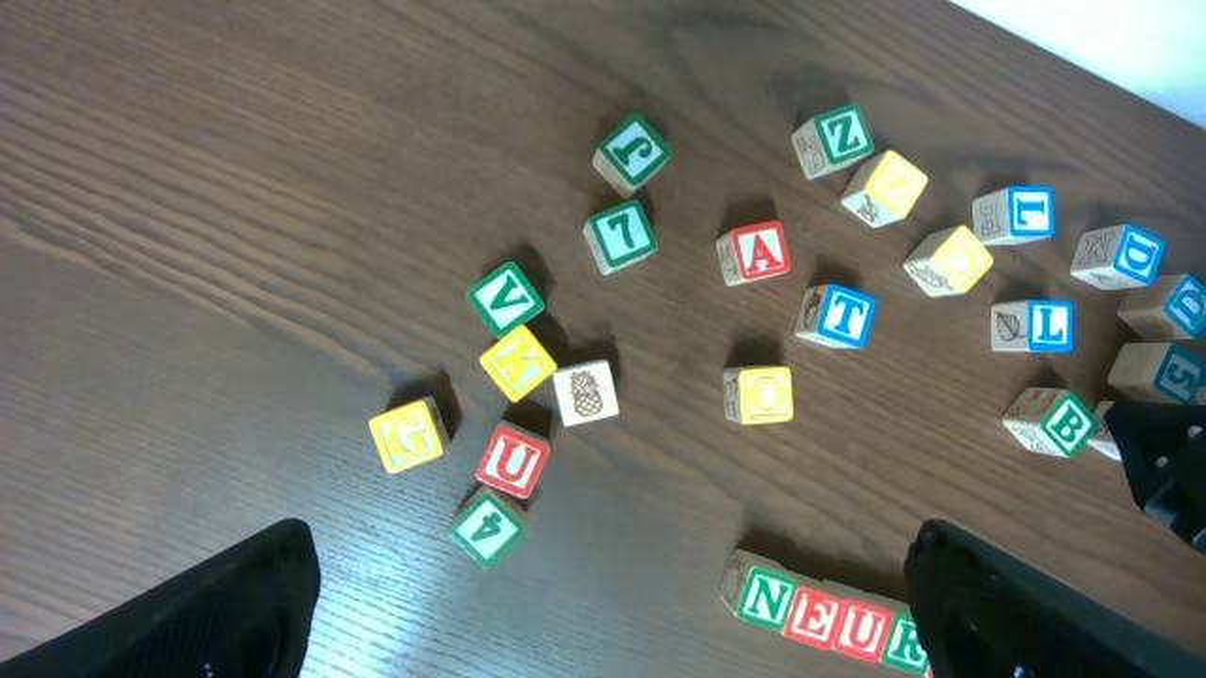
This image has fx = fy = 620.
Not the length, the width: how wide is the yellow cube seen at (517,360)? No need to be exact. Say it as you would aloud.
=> Three centimetres
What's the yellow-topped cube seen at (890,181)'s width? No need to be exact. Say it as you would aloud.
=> Four centimetres
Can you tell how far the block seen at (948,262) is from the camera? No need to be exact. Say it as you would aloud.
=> Thirty-five centimetres
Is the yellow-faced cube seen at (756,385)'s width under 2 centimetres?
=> No
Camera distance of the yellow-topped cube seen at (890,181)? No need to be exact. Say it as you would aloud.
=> Thirty-five centimetres
